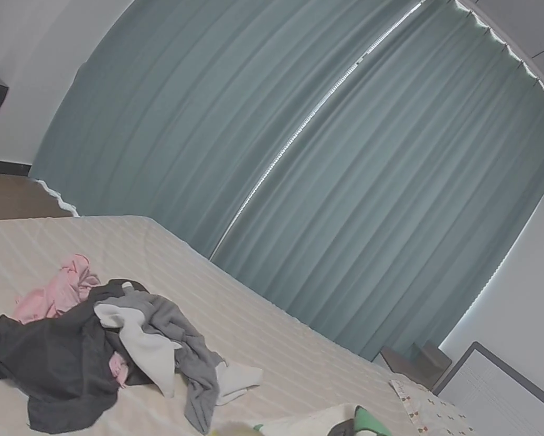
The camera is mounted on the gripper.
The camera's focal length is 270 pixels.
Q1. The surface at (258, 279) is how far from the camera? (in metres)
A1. Approximately 1.674 metres.

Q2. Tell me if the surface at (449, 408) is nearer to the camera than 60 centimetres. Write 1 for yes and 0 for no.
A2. 0

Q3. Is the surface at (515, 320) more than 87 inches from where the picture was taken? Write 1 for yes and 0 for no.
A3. 0

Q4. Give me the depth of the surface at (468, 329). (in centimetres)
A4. I'd say 135.8 centimetres.

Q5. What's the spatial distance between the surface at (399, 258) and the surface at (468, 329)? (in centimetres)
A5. Approximately 69.1 centimetres.

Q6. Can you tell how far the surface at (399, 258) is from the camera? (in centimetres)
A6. Maybe 157.2 centimetres.

